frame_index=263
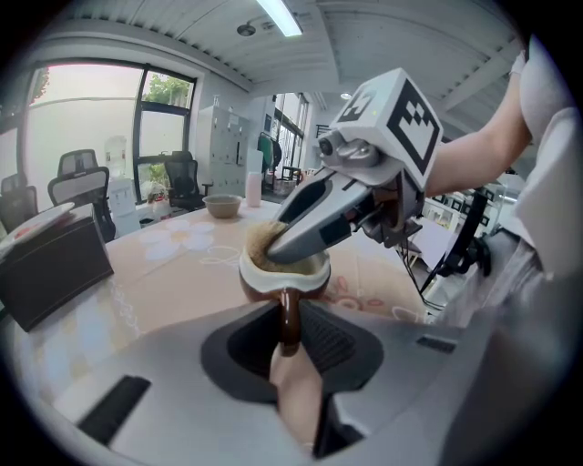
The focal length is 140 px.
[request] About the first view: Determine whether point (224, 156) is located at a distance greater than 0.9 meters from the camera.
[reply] Yes.
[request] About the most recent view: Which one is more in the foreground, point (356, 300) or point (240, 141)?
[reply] Point (356, 300).
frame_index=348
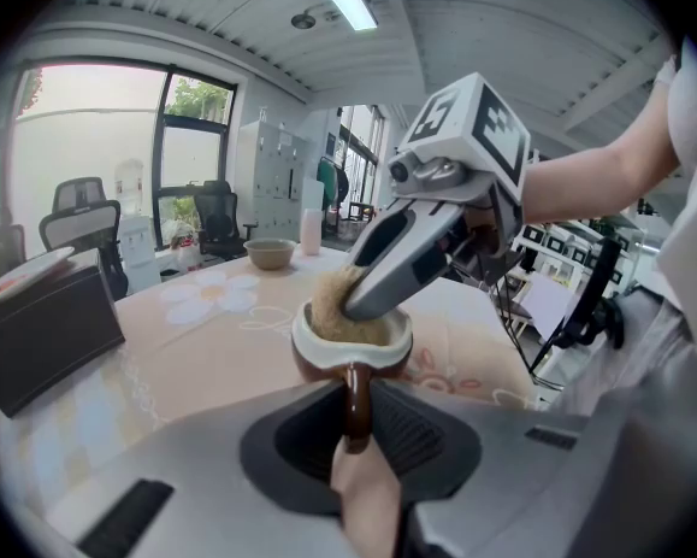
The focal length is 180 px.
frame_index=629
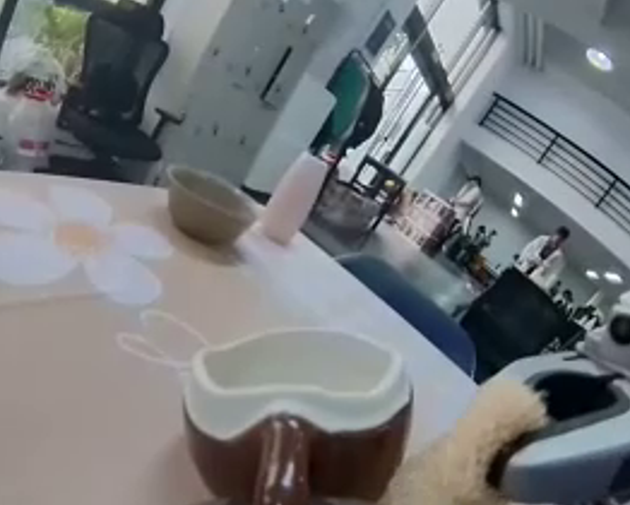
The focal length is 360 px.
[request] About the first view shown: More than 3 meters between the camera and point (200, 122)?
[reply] No.
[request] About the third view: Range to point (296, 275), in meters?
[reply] 0.45 meters.
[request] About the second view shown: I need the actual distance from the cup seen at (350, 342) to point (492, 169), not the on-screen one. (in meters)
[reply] 0.15 meters.
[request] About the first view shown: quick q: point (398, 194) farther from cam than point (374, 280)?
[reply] No.
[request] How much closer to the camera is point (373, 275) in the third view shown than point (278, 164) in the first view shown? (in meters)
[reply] 2.81 meters.
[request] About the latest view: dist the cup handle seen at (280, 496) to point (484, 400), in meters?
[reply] 0.08 meters.
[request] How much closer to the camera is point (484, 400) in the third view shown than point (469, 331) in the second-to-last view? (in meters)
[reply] 0.12 meters.
